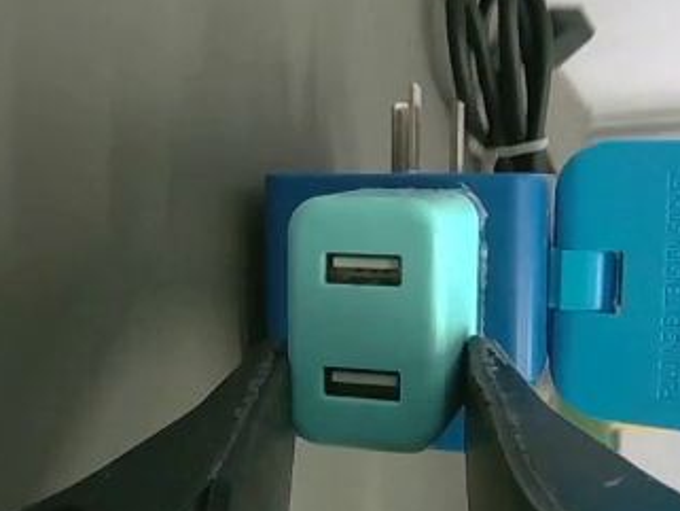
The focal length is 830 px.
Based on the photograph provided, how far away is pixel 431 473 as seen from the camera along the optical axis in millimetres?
308

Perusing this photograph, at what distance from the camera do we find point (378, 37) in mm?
264

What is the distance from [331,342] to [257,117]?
8.0 cm

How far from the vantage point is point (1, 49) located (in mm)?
125

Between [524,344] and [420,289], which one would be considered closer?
[420,289]

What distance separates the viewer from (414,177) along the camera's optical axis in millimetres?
179

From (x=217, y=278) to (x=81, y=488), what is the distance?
3.79 inches

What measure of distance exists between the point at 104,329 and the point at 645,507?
0.100m

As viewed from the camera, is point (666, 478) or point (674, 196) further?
point (666, 478)

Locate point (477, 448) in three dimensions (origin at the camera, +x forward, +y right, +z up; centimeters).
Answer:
(11.9, 2.0, -2.8)

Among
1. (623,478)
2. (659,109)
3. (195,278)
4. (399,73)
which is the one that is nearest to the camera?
(623,478)

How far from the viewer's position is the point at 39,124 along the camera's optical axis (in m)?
0.132

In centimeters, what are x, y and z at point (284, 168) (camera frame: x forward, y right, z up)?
(20.6, -1.4, 2.2)

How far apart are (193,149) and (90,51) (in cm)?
3.3

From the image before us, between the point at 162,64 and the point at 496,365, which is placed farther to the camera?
the point at 162,64

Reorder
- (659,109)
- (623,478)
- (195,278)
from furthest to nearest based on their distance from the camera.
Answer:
(659,109)
(195,278)
(623,478)

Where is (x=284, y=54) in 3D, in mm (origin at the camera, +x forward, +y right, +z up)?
(207, -14, 50)

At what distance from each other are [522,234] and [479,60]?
17.5 cm

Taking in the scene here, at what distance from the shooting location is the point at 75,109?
140 mm

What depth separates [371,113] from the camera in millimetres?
259

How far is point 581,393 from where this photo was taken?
19.3 centimetres

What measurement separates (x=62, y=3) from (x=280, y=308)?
7.9 cm

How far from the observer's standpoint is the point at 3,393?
125 millimetres
